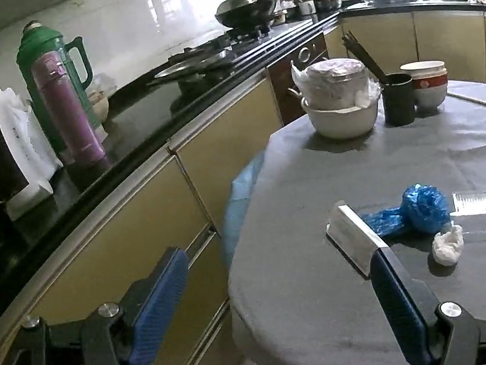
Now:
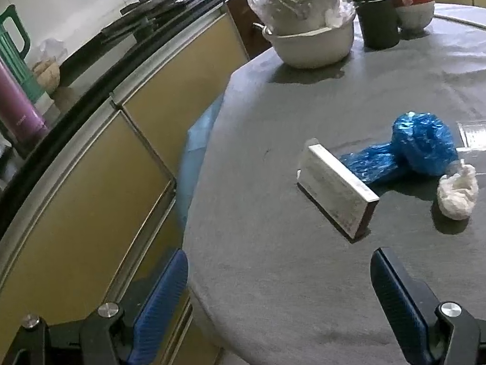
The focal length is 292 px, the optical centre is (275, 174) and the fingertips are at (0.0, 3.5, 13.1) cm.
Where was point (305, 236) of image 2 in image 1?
[330, 274]
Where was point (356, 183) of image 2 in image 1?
[373, 236]
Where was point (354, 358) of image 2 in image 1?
[363, 361]
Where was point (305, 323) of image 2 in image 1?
[327, 335]
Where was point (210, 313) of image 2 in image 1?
[251, 328]
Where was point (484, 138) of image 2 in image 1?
[472, 205]
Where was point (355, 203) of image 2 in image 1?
[371, 250]
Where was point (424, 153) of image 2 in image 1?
[424, 216]
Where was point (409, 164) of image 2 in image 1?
[413, 224]
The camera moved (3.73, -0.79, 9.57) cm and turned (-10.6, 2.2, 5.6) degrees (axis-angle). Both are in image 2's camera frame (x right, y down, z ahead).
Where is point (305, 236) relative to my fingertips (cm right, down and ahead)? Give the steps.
Match in image 1: (330, 274)
Lens distortion: too large to triangulate
Depth ≈ 29.0 cm
Right of the camera = (x - centre x) × depth / focal length = (305 - 275) × 29.0 / 292 = 3.0 cm
Down from the camera = (y - centre y) × depth / focal length = (236 - 174) × 29.0 / 292 = 6.2 cm
Offset = (right, down, depth) - fingertips = (3.0, 6.2, 29.0) - (0.0, 3.5, 13.1) = (3.0, 2.7, 15.9) cm
If I closed now, would that point be between the fingertips? no
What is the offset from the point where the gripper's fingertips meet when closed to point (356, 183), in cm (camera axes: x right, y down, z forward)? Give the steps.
Match in image 1: (373, 236)
Lens distortion: too large to triangulate
Depth ≈ 26.2 cm
Right of the camera = (x - centre x) × depth / focal length = (356 - 275) × 26.2 / 292 = 7.3 cm
Down from the camera = (y - centre y) × depth / focal length = (183 - 174) × 26.2 / 292 = 0.8 cm
Offset = (right, down, depth) - fingertips = (7.3, 0.8, 26.2) - (0.0, 3.5, 13.1) = (7.3, -2.7, 13.1) cm
If I closed now, would that point be between the fingertips? no
